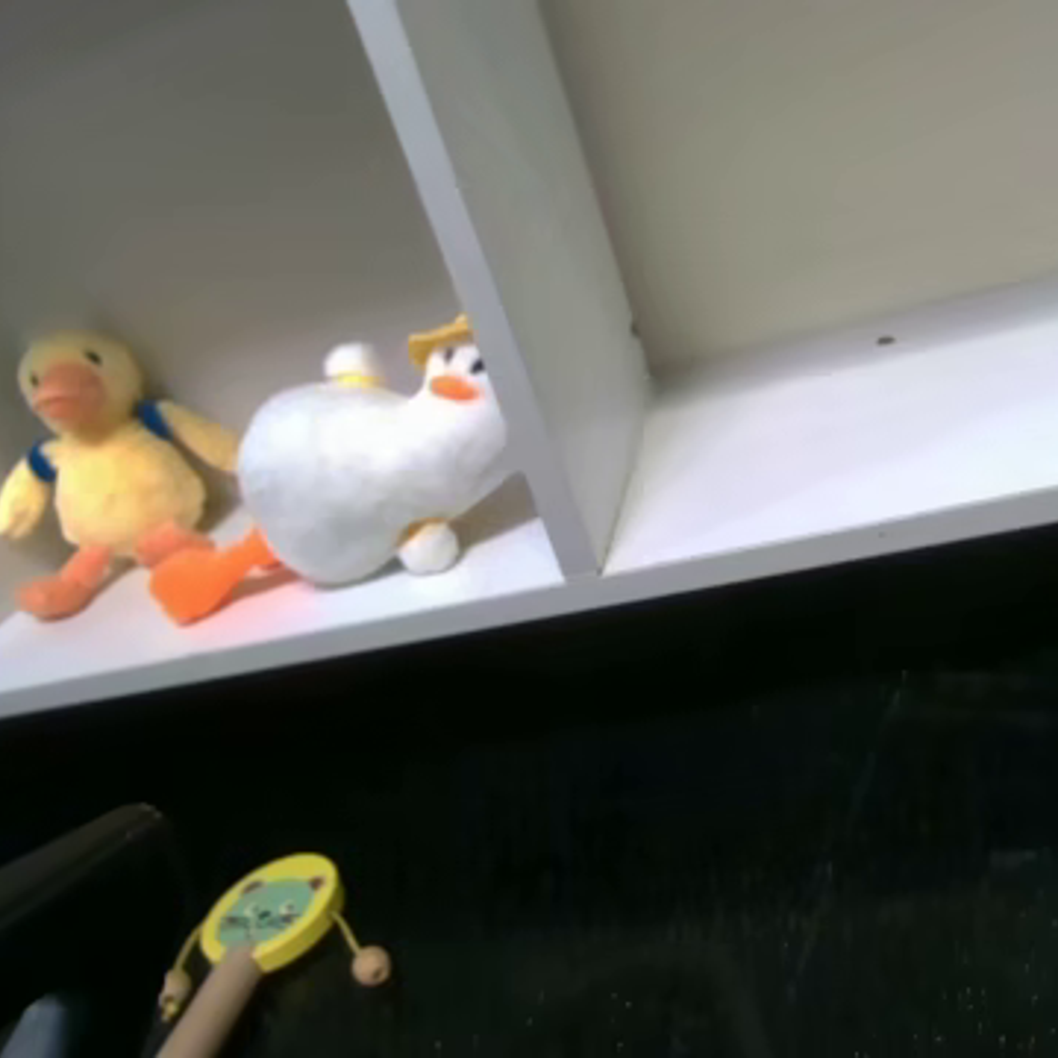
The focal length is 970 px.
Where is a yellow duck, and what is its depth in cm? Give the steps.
Pixel: (130, 489)
Opposite edges: (95, 592), (136, 364)
Apparent size = √((136 - 95)² + (592 - 364)²) = 232 px
True size ≈ 11.1 cm
Distance from the camera = focal length × true size / apparent size = 970 × 11.1 / 232 = 46.4 cm
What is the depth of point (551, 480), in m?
0.315
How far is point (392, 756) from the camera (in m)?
0.418
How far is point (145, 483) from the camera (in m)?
0.449
